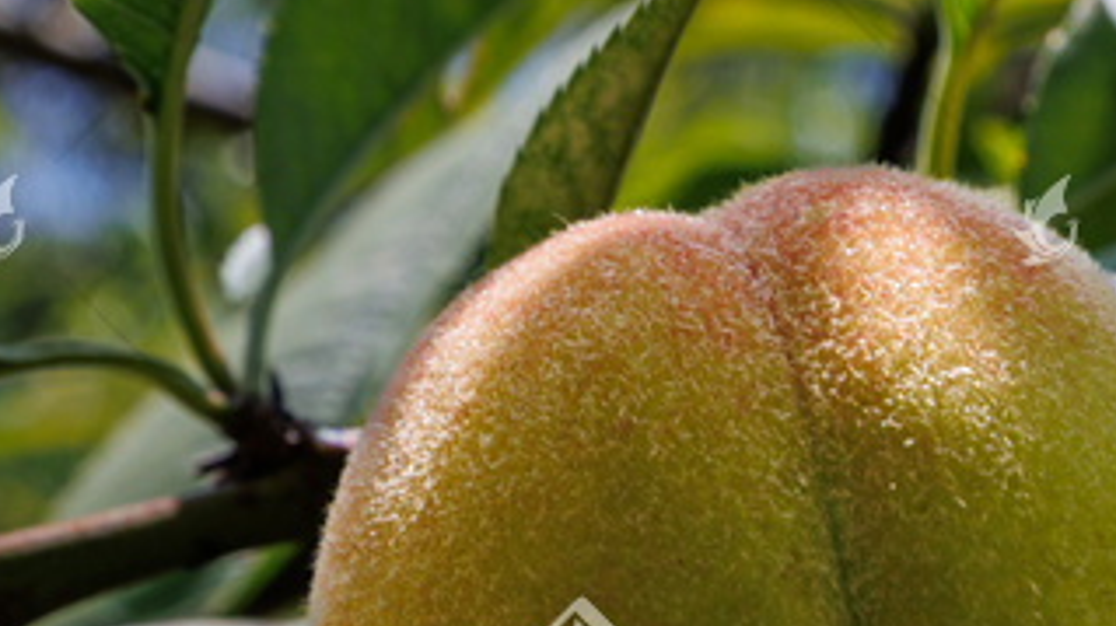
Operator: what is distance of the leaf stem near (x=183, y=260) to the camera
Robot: ~23.4 cm.
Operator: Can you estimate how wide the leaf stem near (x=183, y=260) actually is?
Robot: ~0.2 cm.
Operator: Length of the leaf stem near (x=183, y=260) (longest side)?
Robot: ~2.2 cm.
